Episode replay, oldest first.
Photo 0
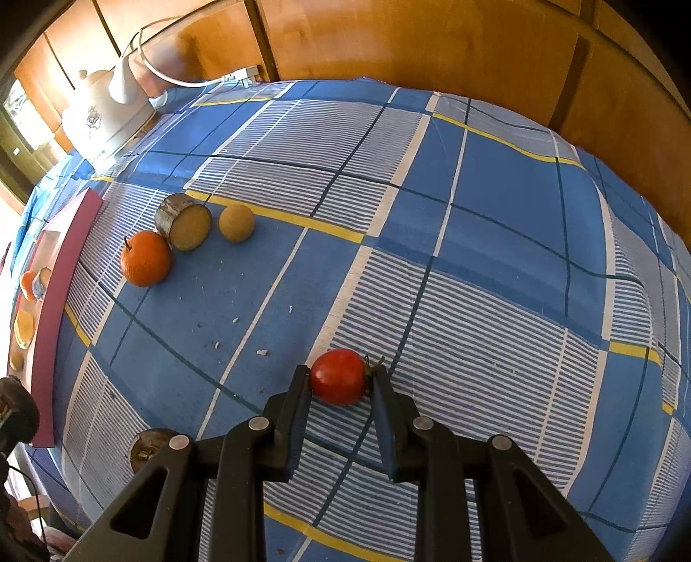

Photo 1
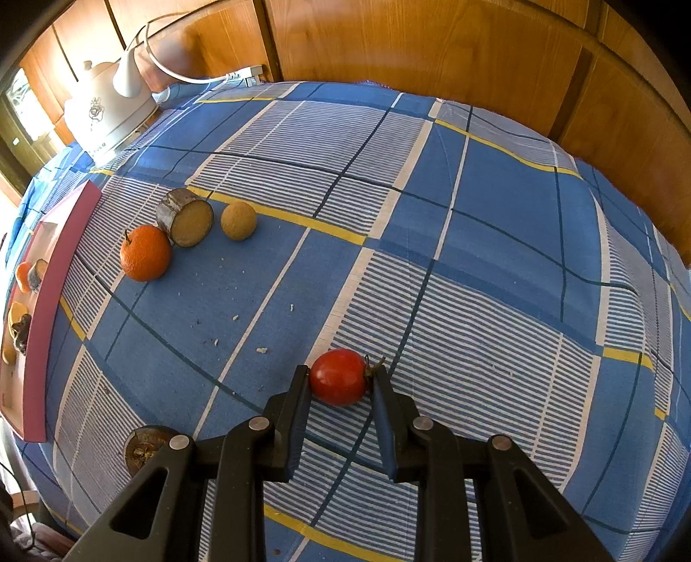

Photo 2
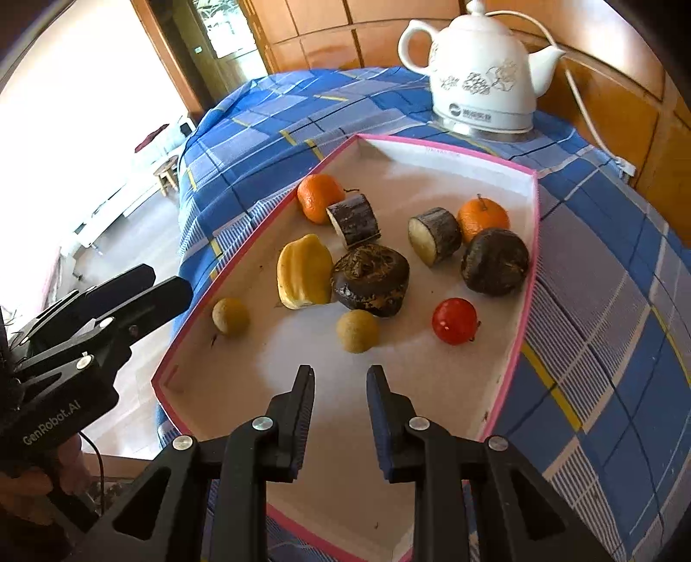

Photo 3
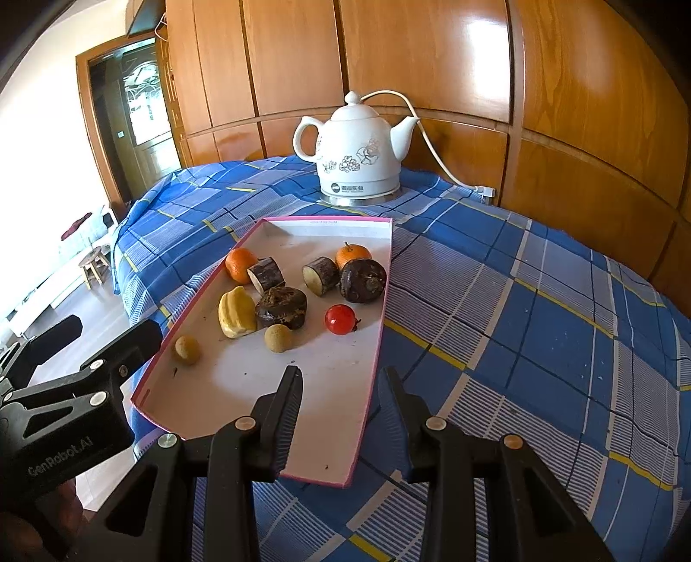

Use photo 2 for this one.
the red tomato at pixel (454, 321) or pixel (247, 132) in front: the red tomato at pixel (454, 321)
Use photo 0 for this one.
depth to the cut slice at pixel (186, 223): 145 millimetres
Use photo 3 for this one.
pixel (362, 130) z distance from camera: 354 millimetres
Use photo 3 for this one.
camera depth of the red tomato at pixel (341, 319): 220 millimetres
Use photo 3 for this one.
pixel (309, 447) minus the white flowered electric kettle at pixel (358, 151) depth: -203 millimetres
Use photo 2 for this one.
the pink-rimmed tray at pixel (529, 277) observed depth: 126 millimetres
